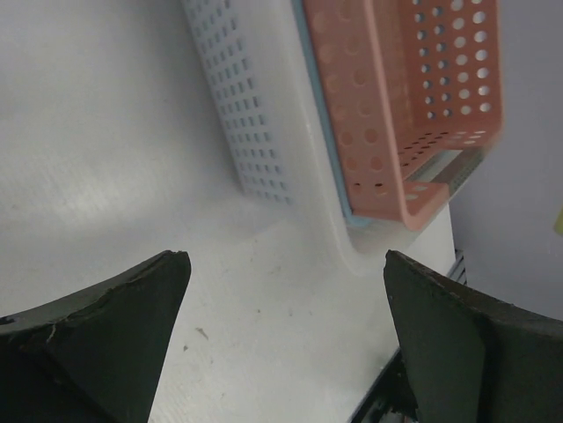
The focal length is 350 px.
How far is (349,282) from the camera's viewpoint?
398 mm

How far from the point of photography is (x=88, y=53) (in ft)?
0.649

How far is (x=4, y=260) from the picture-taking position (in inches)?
6.98

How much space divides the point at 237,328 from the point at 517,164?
1.686 feet

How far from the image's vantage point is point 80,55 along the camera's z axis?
195 millimetres

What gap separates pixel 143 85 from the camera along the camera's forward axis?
0.726 ft

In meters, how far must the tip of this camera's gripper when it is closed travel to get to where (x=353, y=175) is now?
0.070

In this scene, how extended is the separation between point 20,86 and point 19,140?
0.028 metres

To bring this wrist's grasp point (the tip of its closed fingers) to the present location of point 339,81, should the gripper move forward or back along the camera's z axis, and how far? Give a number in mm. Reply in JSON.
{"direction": "forward", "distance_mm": 20}

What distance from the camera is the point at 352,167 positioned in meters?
0.190

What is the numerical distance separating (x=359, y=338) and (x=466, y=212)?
36.0 centimetres

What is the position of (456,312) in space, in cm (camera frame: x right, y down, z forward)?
(4.3, 2.4, 8.4)

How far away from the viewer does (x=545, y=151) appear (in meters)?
0.510

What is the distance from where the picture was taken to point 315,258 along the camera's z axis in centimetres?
35.2

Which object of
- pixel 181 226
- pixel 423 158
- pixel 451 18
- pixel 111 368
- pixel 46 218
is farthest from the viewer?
pixel 451 18

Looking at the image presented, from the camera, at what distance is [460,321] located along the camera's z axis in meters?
0.082

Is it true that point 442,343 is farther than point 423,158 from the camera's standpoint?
No

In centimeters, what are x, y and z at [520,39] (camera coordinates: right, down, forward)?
(32.8, -24.2, 46.9)

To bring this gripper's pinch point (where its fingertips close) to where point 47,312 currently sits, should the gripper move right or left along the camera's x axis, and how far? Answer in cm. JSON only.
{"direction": "left", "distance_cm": 5.5}

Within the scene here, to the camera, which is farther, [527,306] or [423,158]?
[527,306]

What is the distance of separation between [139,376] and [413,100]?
37.8 cm

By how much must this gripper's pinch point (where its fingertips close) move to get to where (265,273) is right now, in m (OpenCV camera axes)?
(-0.015, 0.034, 0.156)

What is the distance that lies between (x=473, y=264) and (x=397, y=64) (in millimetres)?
474

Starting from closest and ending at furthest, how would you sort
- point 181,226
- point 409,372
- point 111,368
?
point 111,368 → point 409,372 → point 181,226

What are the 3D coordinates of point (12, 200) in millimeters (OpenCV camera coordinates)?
(-141, -8, 178)

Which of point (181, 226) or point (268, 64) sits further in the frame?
point (181, 226)
